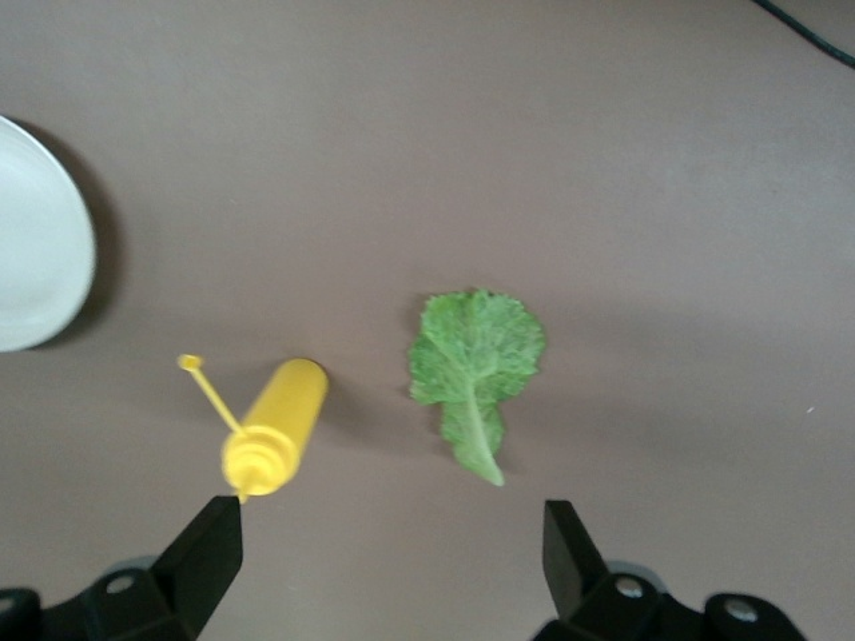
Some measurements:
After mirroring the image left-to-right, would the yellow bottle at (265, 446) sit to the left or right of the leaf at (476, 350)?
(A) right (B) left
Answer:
(A)
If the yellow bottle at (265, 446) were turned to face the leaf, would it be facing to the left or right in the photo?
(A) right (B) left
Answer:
(A)
